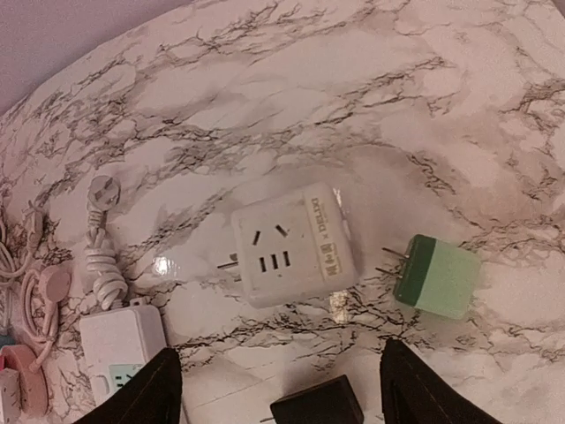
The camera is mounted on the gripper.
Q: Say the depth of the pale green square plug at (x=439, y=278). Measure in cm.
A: 15.1
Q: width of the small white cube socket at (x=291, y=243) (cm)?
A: 5.8
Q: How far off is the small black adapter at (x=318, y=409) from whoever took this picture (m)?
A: 0.153
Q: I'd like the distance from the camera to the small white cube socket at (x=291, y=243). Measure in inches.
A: 5.9
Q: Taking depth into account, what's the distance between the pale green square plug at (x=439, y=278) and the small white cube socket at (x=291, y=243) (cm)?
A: 8.7
